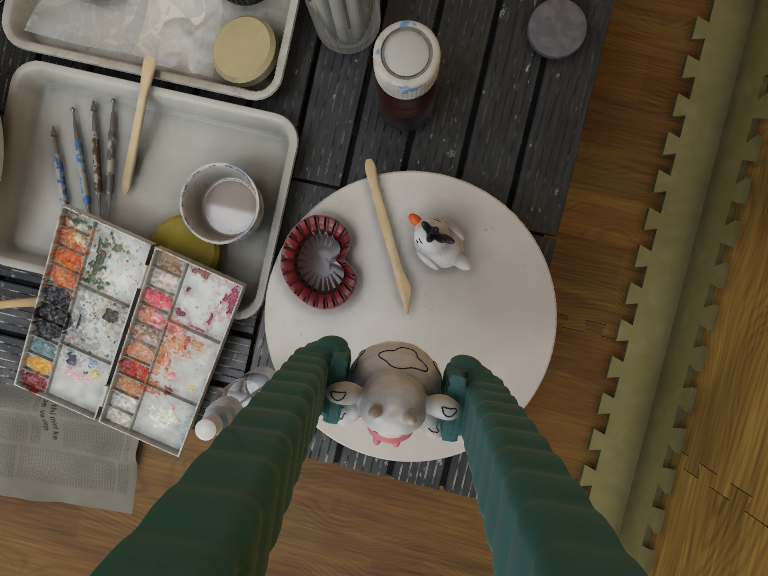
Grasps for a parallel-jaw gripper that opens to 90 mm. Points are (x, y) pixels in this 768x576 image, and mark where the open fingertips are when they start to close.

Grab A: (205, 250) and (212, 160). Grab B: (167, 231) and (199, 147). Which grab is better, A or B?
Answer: A

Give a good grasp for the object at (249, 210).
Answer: [[220, 250], [250, 168]]

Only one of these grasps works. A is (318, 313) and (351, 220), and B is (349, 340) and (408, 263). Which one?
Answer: A

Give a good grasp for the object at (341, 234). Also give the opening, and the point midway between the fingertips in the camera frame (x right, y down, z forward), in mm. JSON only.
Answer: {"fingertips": [[271, 271], [364, 255]], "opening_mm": 86, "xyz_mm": [-60, -22, 434]}

